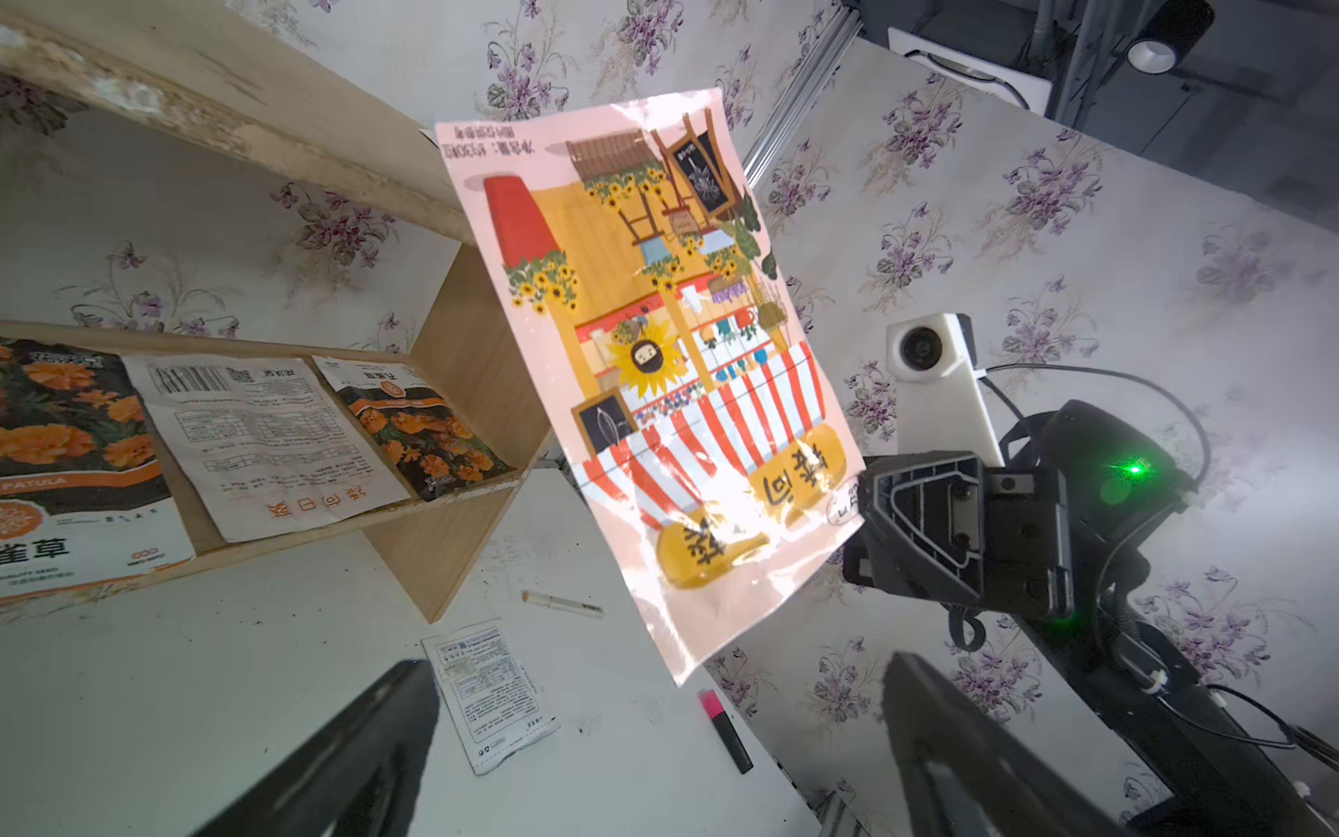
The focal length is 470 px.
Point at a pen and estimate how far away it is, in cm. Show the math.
Pixel: (563, 602)
Edge pixels: (522, 595), (605, 614)
Apparent size = √((605 − 522)² + (614 − 595)²) = 85 px
Actual size ≈ 13.0 cm
Depth = focal length × actual size / apparent size = 470 × 13.0 / 85 = 71.9 cm
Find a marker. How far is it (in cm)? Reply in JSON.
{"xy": [723, 730], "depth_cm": 68.1}
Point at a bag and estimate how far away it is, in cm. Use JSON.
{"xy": [667, 364], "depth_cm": 18.6}
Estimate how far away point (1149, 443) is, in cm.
25.9
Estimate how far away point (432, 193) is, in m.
0.230
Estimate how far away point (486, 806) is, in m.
0.436
